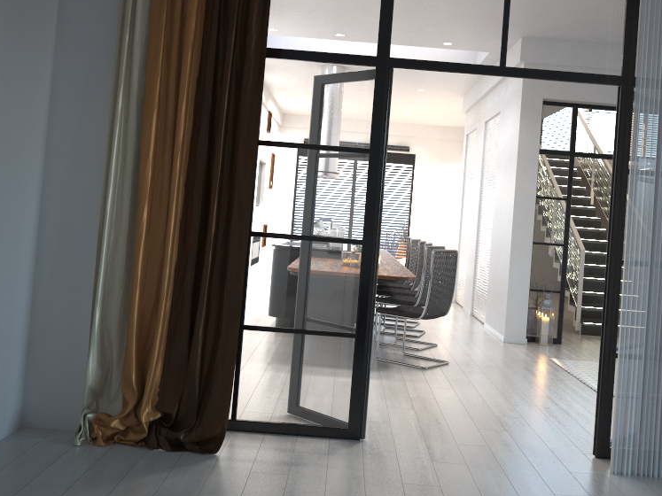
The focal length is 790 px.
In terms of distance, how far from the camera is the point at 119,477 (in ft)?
11.8

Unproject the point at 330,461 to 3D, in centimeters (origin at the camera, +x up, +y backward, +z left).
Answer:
(-107, -405, 0)

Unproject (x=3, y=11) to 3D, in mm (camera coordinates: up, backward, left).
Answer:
(1079, -3562, 1487)

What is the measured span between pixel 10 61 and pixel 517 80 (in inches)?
248

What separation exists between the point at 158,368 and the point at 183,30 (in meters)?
1.77

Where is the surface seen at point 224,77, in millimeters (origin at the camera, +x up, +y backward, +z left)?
(881, -4028, 549)

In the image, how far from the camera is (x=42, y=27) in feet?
13.2

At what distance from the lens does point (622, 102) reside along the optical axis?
434cm

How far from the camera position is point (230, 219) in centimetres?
405

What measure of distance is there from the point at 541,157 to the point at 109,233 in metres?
5.84

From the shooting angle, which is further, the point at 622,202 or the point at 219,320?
the point at 622,202

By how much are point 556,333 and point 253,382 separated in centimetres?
523

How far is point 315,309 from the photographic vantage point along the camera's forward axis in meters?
4.43

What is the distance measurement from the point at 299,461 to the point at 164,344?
2.99 ft

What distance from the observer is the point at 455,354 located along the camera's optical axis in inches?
297

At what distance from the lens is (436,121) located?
53.0 feet

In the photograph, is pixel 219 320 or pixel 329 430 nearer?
pixel 219 320

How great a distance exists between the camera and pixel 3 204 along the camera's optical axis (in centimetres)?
378

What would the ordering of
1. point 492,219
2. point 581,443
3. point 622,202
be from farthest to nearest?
1. point 492,219
2. point 581,443
3. point 622,202

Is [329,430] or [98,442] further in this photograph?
[329,430]

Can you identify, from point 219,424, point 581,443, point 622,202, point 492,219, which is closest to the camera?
point 219,424

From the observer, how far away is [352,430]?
4.44 m

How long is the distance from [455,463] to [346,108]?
2.00 meters
